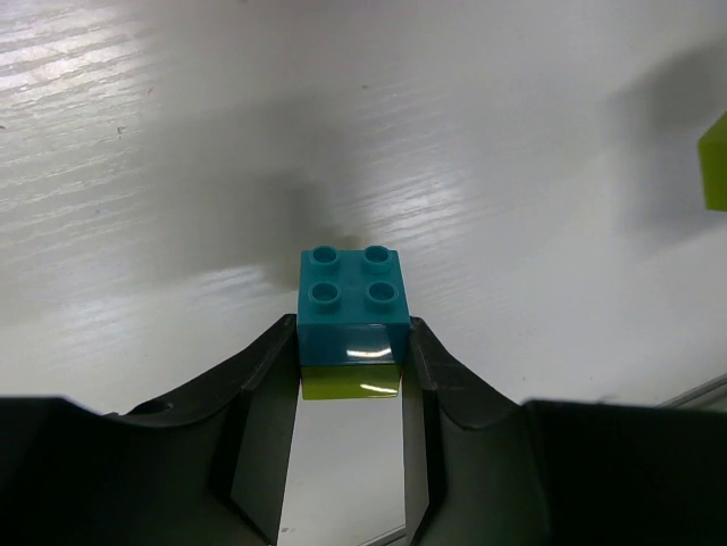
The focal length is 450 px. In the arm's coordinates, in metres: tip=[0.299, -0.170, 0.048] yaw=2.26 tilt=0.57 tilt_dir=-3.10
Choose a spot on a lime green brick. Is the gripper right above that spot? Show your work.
Lime green brick: at (712, 145)
Where the gripper would land: (345, 327)
Gap right in the picture: about 0.130 m
Gap up in the picture: about 0.054 m
Picture right, in the arm's axes = (cos(yaw), sin(yaw)) = (cos(2.26), sin(2.26)) = (-0.636, 0.772)
Picture up, in the arm's axes = (-sin(yaw), cos(yaw)) = (-0.772, -0.636)
Move = gap right * picture right + gap up * picture up = 0.130 * (-0.636, 0.772) + 0.054 * (-0.772, -0.636) = (-0.124, 0.066) m
Goal = tip + move = (0.299, -0.170) + (-0.124, 0.066) = (0.175, -0.104) m
Distance to move = sqrt((-0.124)^2 + 0.066^2) = 0.140 m
Lined up (within 0.02 m)? 0.140 >= 0.02, so no
